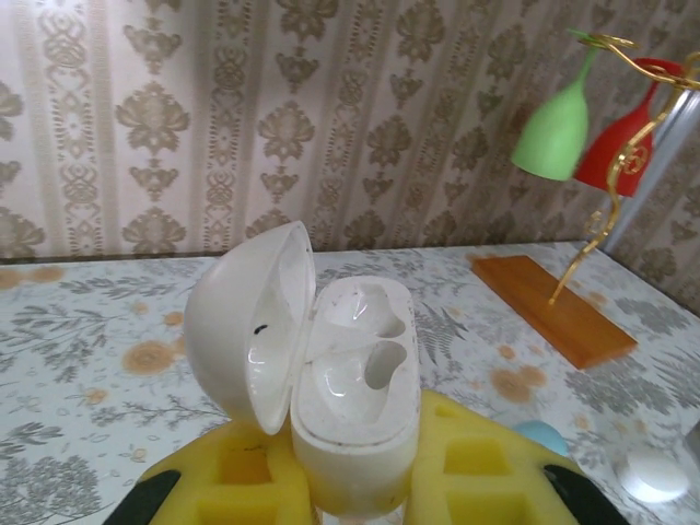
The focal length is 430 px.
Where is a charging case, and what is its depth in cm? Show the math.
Position in the image: (329, 361)
Edge pixels: (223, 255), (415, 451)
Span in the image = √((415 − 223)² + (451 − 255)²) = 274 px
True span ≈ 4.3 cm
Distance from the camera = focal length × true span ÷ span in the image = 430 × 4.3 ÷ 274 = 6.7 cm
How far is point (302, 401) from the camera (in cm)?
6.5
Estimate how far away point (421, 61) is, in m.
0.517
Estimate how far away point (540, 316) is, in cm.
56.6
